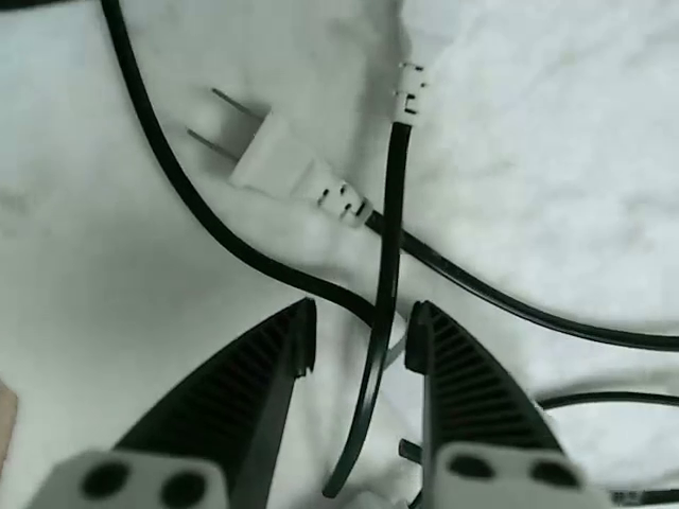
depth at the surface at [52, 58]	0.133m
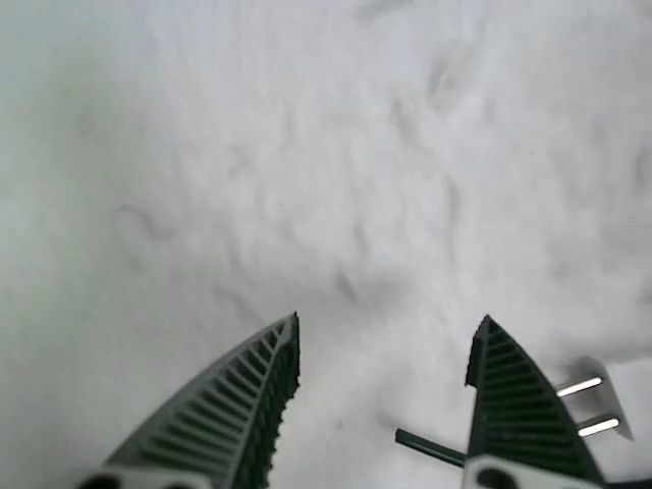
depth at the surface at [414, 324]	0.137m
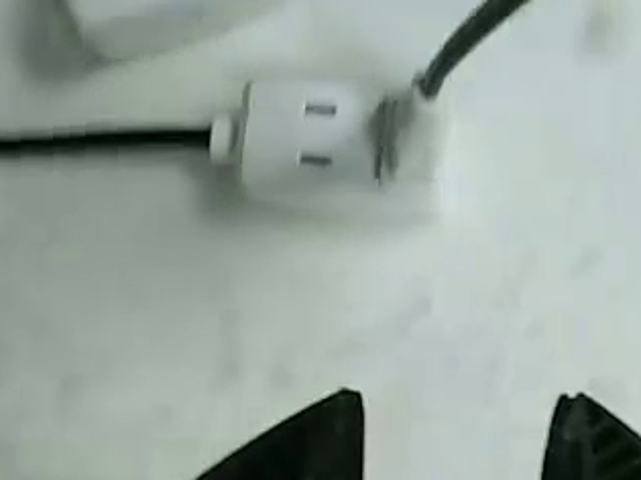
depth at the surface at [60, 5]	0.243m
